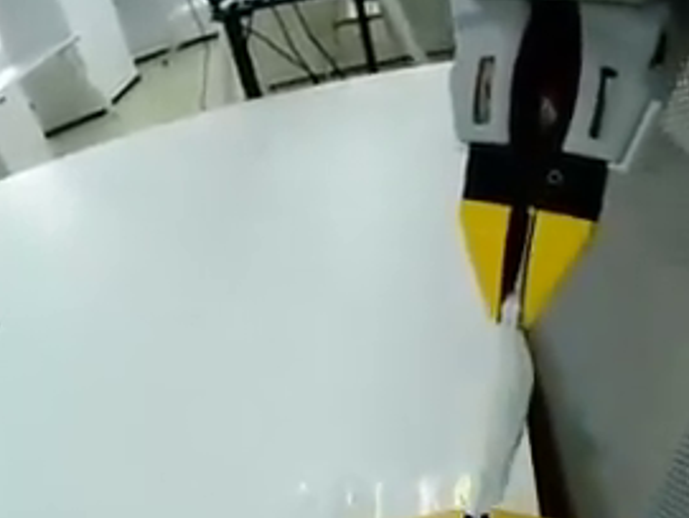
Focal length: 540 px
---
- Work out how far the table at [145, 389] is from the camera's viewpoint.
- about 0.411 m
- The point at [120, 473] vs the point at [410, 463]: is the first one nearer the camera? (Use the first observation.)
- nope
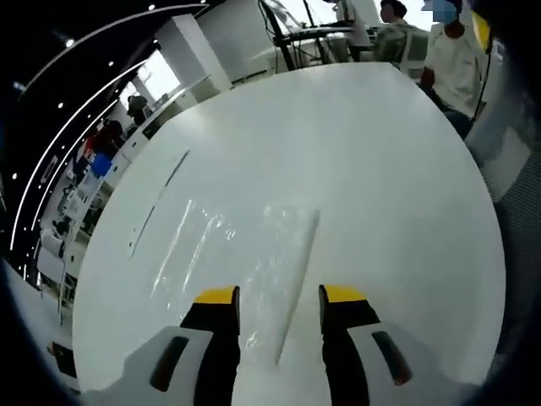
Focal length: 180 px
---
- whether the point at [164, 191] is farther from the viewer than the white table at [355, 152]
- yep
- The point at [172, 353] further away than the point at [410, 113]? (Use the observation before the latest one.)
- nope
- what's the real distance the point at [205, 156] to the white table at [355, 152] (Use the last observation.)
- about 0.288 m
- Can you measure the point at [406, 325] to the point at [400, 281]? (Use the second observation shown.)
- about 0.042 m
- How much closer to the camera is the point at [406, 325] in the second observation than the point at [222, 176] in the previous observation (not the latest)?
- 0.559 m
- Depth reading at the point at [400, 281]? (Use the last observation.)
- about 0.115 m
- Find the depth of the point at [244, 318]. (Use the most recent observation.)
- about 0.146 m
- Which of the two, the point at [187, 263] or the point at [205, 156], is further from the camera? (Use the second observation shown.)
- the point at [205, 156]
